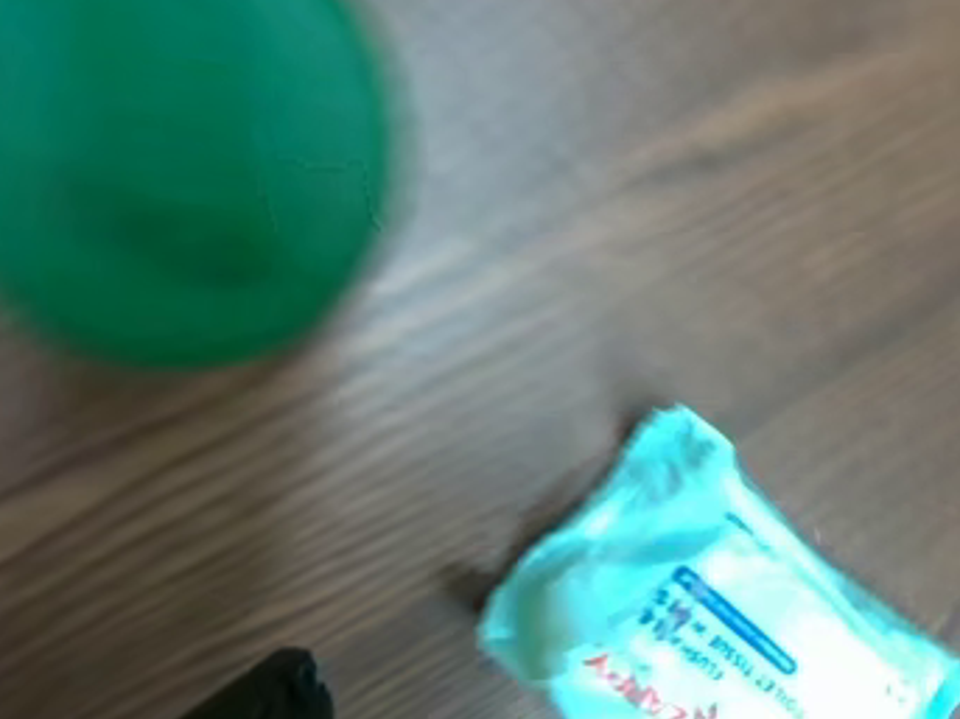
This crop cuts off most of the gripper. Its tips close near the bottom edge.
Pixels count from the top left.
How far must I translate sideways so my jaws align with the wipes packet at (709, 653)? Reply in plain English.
Compared with the fingertips, the wipes packet at (709, 653) sits off to the side by 2.4 cm right.
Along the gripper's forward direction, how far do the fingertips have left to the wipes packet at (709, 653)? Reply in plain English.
Looking down the gripper's axis, the fingertips are behind the wipes packet at (709, 653) by 9.8 cm.
